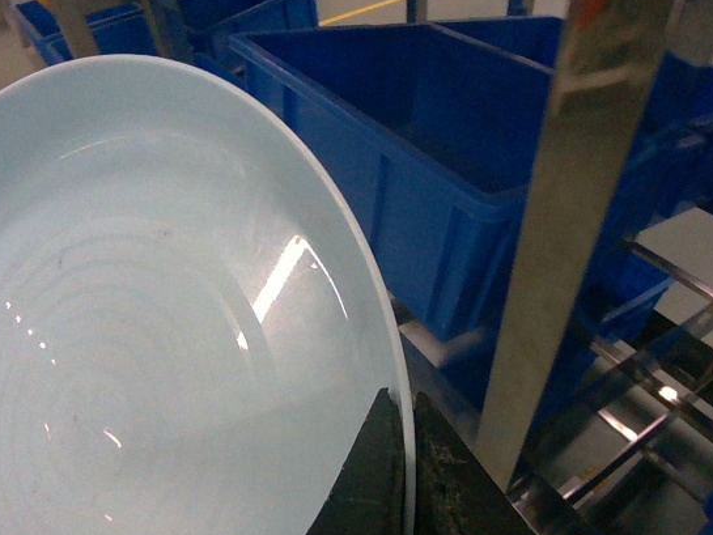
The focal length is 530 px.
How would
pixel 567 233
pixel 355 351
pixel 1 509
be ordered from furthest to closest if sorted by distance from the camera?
pixel 567 233, pixel 1 509, pixel 355 351

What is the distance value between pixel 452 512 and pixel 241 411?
62mm

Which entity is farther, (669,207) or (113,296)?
(669,207)

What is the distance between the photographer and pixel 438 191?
1.386 ft

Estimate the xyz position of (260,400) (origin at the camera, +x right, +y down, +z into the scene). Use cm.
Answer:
(-2.1, 3.0, 11.5)

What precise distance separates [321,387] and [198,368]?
0.105 feet

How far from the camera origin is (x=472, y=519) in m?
0.07

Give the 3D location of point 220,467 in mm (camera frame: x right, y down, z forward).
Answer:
(-30, 45, 115)

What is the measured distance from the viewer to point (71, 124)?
137 millimetres

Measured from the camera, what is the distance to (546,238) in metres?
0.25

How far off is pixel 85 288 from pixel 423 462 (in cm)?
10.4

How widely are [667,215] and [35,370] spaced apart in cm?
82.2

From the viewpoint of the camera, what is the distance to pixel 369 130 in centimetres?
48.9

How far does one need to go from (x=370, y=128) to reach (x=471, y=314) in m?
0.20

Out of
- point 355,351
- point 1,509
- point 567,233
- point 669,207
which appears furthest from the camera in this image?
point 669,207

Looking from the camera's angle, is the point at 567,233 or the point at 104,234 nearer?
the point at 104,234

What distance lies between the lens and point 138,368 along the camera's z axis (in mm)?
127

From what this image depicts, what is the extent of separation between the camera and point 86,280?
138 millimetres

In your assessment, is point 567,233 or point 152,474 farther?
point 567,233

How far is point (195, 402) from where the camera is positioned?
0.393 ft

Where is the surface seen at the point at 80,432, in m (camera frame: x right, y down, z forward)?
(-0.070, 0.042, 0.129)

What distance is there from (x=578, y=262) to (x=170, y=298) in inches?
7.23

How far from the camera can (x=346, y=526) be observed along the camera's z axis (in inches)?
2.54
